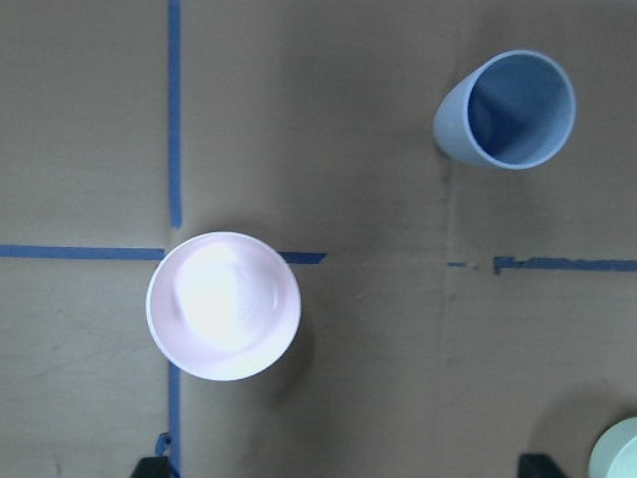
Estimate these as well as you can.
<question>What is the depth value of the point at (352, 220)? (in inches)</question>
<answer>About 19.2 in</answer>
<question>For this image, determine the depth of the point at (482, 3). (in inches)</question>
<answer>About 18.9 in</answer>
<question>How far does the point at (592, 127) lie from the point of view of this shot? (in inches)</question>
<answer>About 19.7 in</answer>
<question>need distance the point at (184, 430) to the point at (352, 220)
(in inches)</question>
<answer>About 9.4 in</answer>
<question>How far away from the viewer does the point at (184, 430) sit? (in inches)</question>
<answer>About 19.4 in</answer>
<question>Please report the distance between the lens and the point at (162, 371). (in inches)</question>
<answer>About 19.2 in</answer>
